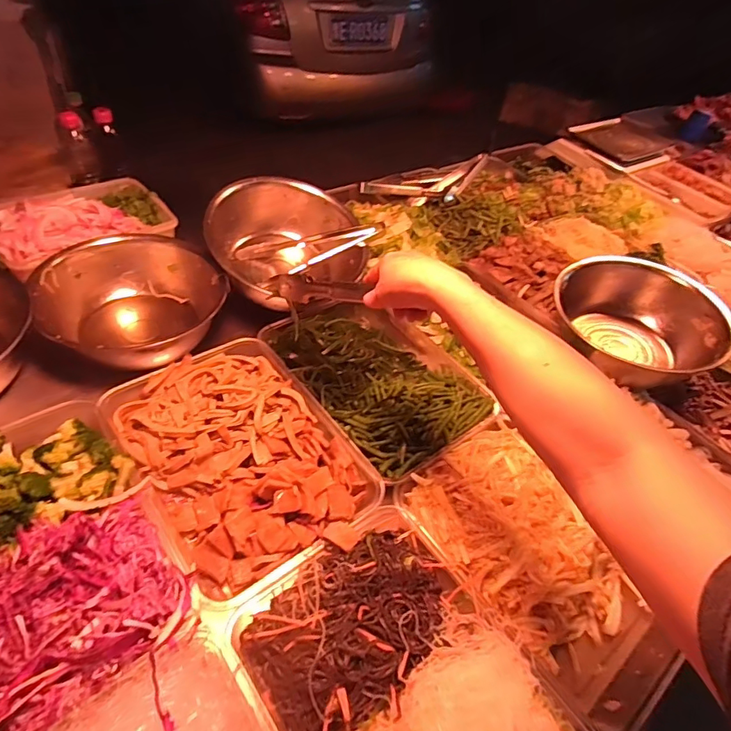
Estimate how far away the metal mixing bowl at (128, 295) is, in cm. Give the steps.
Endpoints: (27, 289), (230, 289)
True size ≈ 34.3 cm
Apparent size = 230 − 27 = 203 px
Focal length ≈ 480 px
Distance from the camera = focal length × true size / apparent size = 480 × 34.3 / 203 = 81.1 cm
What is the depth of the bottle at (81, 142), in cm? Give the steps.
Endpoints: (68, 108), (88, 183)
True size ≈ 15.9 cm
Apparent size = √((88 − 68)² + (183 − 108)²) = 78 px
Distance from the camera = focal length × true size / apparent size = 480 × 15.9 / 78 = 97.8 cm
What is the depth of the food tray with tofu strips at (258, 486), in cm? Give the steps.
Endpoints: (187, 357), (292, 557)
True size ≈ 31.0 cm
Apparent size = √((292 − 187)² + (557 − 357)²) = 226 px
Distance from the camera = focal length × true size / apparent size = 480 × 31.0 / 226 = 65.8 cm
